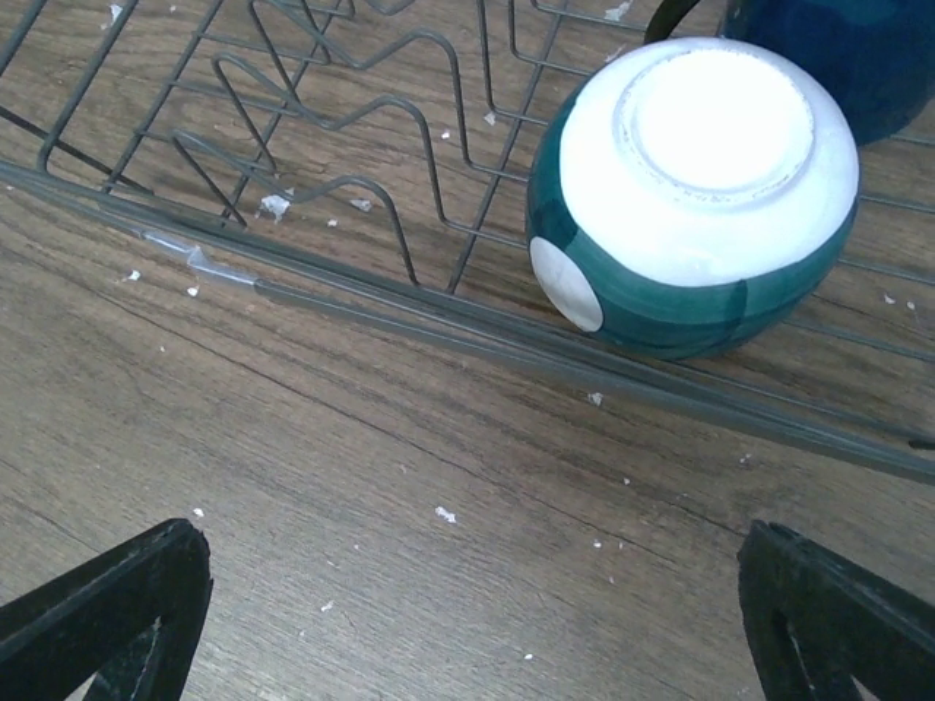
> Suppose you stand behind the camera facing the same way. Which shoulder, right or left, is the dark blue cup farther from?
left
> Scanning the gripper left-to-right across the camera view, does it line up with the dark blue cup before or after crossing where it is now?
after
